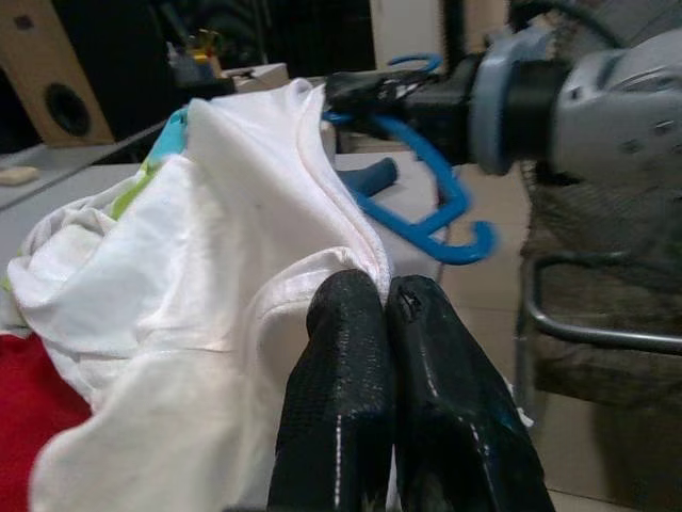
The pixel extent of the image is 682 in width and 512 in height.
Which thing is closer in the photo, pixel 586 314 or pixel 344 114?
pixel 344 114

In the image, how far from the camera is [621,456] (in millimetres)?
893

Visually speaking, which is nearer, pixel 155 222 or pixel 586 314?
pixel 155 222

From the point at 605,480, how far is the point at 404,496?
1034 millimetres

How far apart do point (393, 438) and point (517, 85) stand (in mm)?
200

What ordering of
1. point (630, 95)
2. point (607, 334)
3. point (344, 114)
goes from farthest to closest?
point (607, 334)
point (344, 114)
point (630, 95)

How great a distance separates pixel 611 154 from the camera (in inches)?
7.75

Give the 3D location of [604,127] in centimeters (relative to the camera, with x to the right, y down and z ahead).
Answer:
(11.7, -5.7, 19.2)

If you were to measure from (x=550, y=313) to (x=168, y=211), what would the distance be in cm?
70.0

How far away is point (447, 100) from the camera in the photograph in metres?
0.219

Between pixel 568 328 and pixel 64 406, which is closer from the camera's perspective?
pixel 64 406

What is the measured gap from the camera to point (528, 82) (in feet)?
0.683

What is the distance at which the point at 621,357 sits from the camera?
67.3 cm

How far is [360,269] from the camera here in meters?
0.091

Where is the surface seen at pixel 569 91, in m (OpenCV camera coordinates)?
(0.105, -0.076, 0.198)

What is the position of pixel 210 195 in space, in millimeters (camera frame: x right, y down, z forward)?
(-74, -34, 242)

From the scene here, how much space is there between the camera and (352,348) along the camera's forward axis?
0.214 ft

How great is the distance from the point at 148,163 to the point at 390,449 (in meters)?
0.313

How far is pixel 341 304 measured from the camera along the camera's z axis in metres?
0.075

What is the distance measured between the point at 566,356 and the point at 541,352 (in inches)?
1.62

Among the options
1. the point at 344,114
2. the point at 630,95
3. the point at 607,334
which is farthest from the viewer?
the point at 607,334

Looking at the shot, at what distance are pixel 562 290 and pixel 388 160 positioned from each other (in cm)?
46.9

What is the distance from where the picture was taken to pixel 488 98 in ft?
0.689
